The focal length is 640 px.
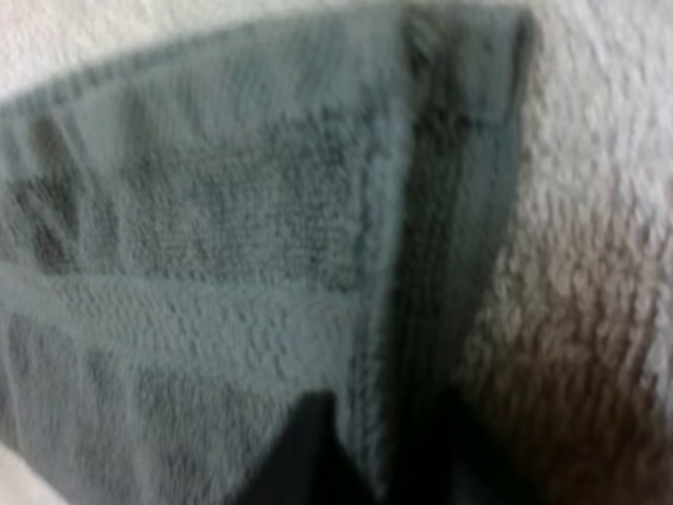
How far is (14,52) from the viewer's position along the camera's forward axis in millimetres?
200

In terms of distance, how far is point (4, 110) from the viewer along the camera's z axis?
0.180 m

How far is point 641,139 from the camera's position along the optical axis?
0.264 feet

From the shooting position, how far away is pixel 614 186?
8.5cm

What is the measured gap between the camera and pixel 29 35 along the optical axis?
19.2 centimetres

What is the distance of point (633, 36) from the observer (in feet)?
0.255

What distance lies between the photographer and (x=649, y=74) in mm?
78

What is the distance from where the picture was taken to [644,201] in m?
0.082

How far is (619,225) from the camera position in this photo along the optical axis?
0.086 m
